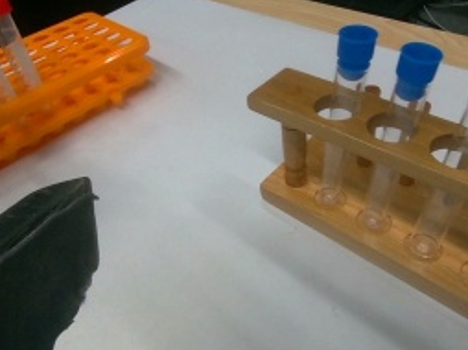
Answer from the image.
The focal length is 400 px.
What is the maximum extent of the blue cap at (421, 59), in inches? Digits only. 0.9
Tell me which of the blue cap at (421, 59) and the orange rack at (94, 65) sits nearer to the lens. blue cap
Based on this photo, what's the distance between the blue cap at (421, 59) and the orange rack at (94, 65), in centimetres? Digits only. 28.3
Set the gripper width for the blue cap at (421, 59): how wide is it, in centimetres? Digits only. 1.4
